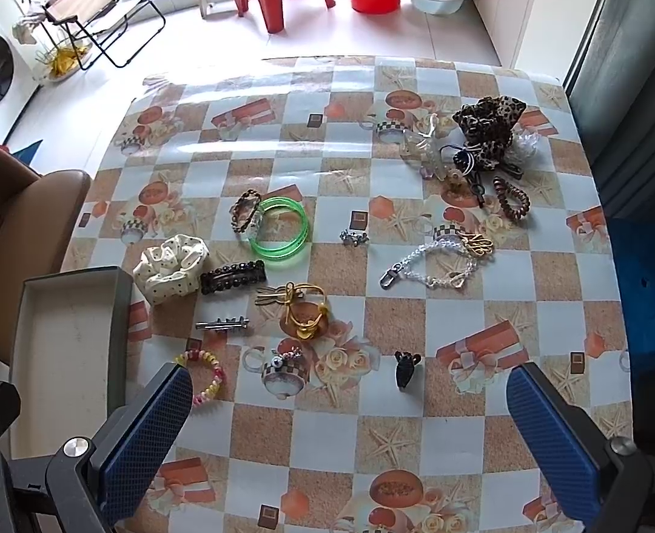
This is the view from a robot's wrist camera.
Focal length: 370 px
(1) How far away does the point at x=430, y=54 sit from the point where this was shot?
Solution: 134.6 cm
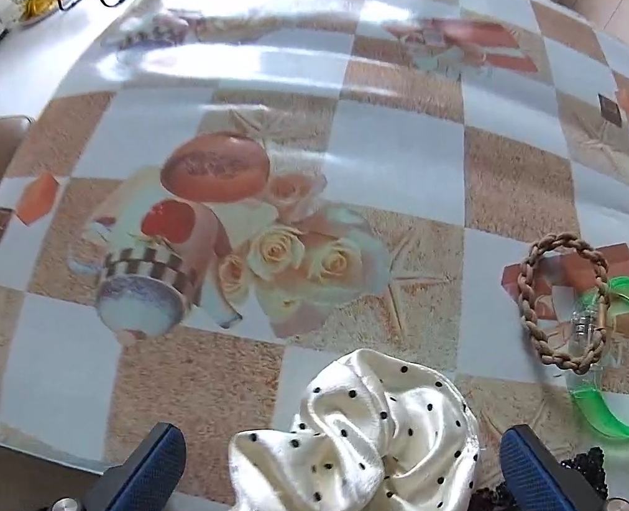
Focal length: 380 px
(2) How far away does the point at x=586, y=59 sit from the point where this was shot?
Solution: 21.5 cm
